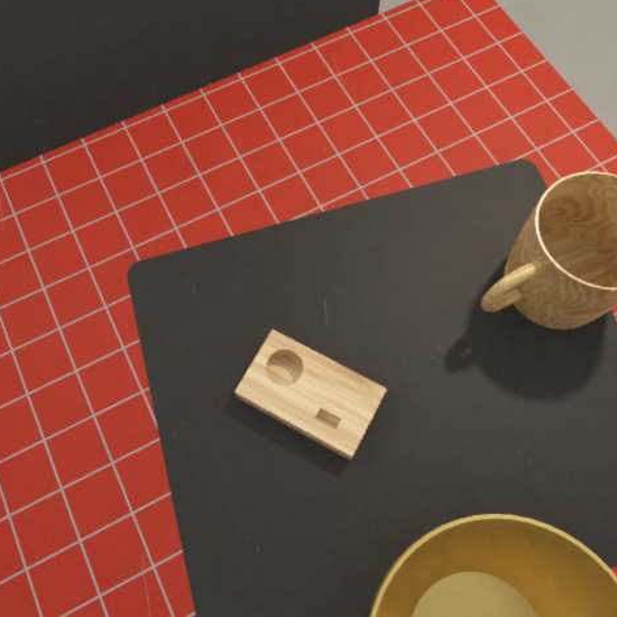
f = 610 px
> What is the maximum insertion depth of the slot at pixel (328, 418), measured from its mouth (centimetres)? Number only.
0.8
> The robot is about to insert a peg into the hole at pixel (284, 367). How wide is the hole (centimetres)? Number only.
3.0
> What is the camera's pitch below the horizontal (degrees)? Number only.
69
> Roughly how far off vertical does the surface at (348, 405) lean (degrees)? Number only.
90
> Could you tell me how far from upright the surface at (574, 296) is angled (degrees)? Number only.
1
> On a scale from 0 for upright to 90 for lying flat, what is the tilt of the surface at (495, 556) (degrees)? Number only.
40
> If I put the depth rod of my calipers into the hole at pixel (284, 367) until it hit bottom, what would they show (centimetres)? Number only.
1.6
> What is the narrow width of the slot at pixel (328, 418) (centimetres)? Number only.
1.0
